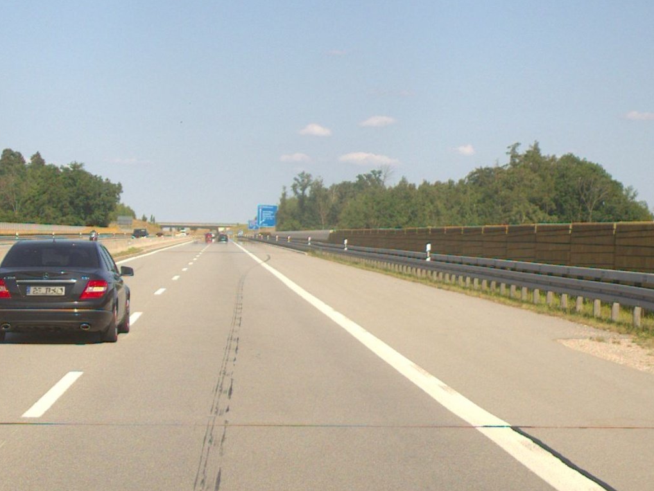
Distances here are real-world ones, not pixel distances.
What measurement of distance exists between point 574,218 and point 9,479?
4459 cm

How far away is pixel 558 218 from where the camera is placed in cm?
5941

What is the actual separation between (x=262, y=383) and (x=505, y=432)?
17.2ft

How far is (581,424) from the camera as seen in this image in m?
17.3

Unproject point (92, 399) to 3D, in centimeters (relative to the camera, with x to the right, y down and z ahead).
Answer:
(-204, 133, 1914)

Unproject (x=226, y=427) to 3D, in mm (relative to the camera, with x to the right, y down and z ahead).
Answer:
(-757, 1366, 16615)

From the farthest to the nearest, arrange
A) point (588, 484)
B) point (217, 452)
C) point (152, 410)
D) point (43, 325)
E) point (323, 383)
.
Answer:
1. point (43, 325)
2. point (323, 383)
3. point (152, 410)
4. point (217, 452)
5. point (588, 484)

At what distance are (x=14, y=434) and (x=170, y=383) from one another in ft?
17.5

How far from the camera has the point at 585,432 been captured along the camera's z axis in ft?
54.5

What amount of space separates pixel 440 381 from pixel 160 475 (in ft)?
29.4

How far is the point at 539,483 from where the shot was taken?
13.2 m

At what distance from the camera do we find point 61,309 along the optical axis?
26727 millimetres

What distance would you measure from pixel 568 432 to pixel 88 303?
11.4 metres

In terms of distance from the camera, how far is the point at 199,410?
18.3 m

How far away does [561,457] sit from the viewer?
48.4 ft

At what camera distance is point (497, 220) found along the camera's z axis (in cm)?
7381

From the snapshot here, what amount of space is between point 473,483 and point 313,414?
4.65 m

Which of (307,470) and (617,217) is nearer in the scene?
(307,470)

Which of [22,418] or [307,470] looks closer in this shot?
[307,470]

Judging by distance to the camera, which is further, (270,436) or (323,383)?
(323,383)

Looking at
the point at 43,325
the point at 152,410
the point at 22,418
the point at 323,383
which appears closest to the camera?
the point at 22,418

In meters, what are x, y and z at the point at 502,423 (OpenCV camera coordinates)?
(1.37, 1.38, 17.25)

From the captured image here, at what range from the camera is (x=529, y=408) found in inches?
748
